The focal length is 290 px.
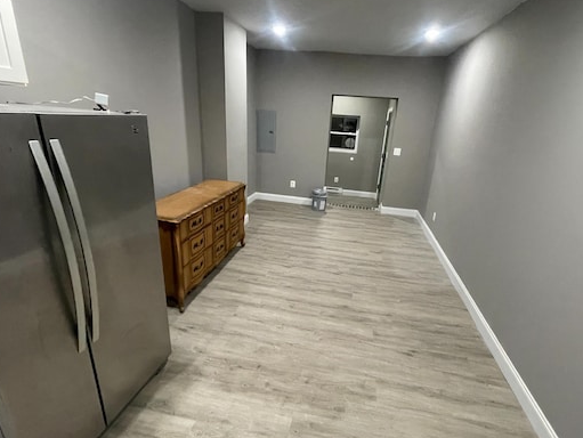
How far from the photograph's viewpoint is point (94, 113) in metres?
1.33

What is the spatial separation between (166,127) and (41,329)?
7.71 feet

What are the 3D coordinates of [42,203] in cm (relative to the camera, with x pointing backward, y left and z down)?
(-113, 89, -6)

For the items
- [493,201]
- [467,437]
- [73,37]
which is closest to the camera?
[467,437]

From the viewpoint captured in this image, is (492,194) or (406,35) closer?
(492,194)

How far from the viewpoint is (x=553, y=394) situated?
1.51m

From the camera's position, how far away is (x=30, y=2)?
1776 millimetres

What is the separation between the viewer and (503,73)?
2505 millimetres

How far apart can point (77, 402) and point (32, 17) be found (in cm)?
209

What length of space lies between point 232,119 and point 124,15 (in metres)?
1.54

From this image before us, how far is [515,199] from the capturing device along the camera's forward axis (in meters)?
2.13

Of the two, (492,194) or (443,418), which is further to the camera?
(492,194)

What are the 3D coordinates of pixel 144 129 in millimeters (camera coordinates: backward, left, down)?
(-1569, 749, -463)

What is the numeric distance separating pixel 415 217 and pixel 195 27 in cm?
437

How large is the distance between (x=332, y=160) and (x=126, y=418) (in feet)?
20.7

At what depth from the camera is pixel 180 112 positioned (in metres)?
3.27

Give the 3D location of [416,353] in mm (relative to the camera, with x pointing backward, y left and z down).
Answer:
(-2162, -966, 1020)

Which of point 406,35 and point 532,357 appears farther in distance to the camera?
point 406,35

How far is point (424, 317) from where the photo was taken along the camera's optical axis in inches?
101

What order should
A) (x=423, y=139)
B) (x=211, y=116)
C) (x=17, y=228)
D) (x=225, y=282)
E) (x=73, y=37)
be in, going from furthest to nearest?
(x=423, y=139), (x=211, y=116), (x=225, y=282), (x=73, y=37), (x=17, y=228)

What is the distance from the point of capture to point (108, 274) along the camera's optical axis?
1474mm

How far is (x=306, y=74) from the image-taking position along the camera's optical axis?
16.4 ft

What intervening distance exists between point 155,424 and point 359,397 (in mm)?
1179
